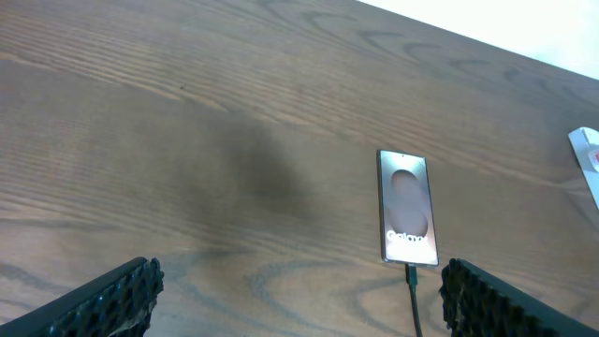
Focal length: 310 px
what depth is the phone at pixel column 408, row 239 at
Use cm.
~40 centimetres

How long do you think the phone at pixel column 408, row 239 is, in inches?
~6 inches

